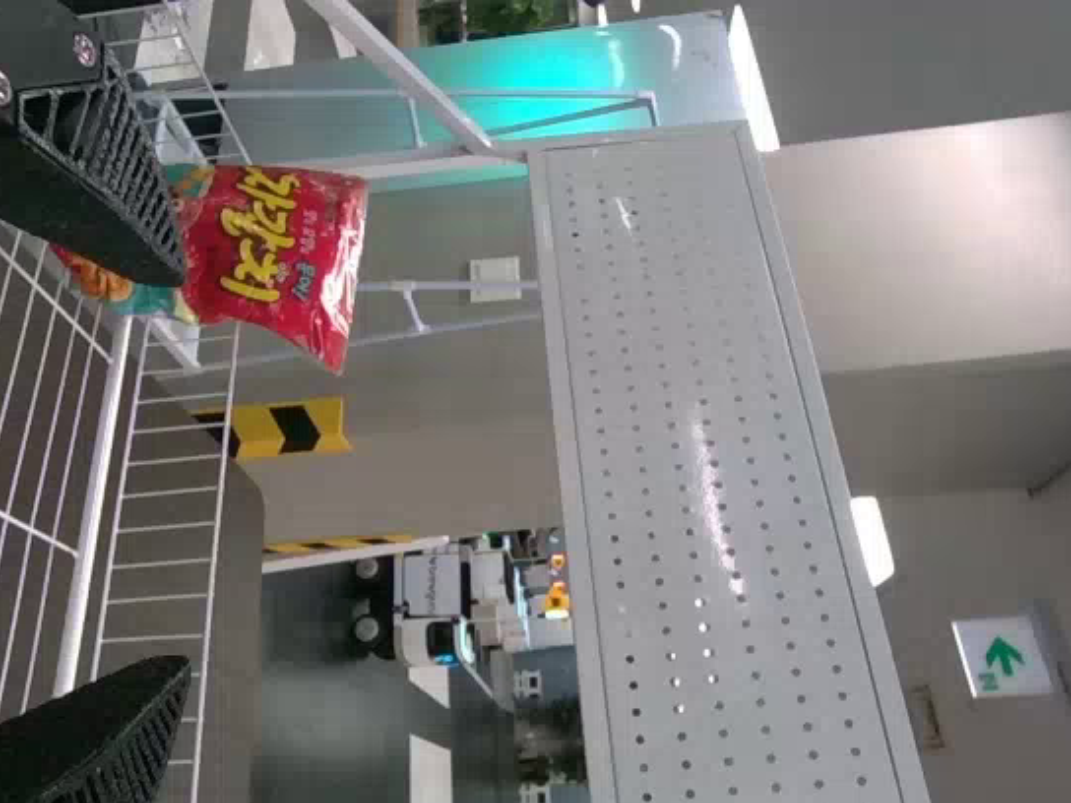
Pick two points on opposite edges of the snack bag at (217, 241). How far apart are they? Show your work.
Actual size: about 12.2 cm
Endpoints: (195, 321), (238, 167)
Size in the image = sqrt((238 - 195)^2 + (321 - 167)^2) = 160 px
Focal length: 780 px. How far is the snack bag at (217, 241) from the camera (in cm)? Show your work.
Distance = focal length * actual size / size in the image = 780 * 12.2 / 160 = 59.5 cm
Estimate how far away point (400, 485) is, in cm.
202.4
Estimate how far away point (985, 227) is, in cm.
174.7
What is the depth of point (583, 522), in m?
0.52
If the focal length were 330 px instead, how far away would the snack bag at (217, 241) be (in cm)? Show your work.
Distance = focal length * actual size / size in the image = 330 * 12.2 / 160 = 25.2 cm
